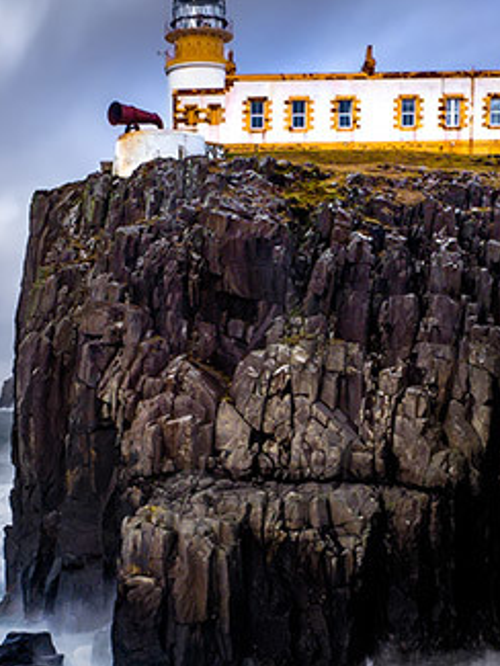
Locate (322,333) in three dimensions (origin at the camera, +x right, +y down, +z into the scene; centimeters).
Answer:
(280, 9, 3470)

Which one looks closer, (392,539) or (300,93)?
(392,539)

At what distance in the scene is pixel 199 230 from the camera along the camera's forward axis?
38135mm

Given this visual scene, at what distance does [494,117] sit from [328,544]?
35015mm

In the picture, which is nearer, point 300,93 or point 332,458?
point 332,458

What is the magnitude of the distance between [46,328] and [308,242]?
42.6 feet

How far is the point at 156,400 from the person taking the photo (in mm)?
34725

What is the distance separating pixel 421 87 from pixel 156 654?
130ft

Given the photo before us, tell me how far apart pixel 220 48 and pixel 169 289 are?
26630 mm

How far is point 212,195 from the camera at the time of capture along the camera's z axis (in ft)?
130

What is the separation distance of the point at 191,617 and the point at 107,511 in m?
8.27

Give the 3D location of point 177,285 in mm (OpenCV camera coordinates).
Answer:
(-2959, -1779, 37202)

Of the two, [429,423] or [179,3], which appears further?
[179,3]

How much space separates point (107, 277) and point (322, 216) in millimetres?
9478

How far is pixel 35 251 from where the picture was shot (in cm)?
4843

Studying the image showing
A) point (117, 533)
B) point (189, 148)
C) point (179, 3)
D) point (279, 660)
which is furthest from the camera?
point (179, 3)

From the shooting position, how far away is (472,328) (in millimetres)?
33859

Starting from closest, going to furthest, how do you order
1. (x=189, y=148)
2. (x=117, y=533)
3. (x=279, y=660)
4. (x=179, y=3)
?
(x=279, y=660), (x=117, y=533), (x=189, y=148), (x=179, y=3)

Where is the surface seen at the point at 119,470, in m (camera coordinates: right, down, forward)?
(-5.38, 5.68, 36.31)

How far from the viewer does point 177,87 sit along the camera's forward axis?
5798 centimetres

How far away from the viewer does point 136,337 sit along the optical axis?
3690 centimetres

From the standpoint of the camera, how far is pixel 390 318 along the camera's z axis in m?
34.6

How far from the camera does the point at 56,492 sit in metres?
39.4
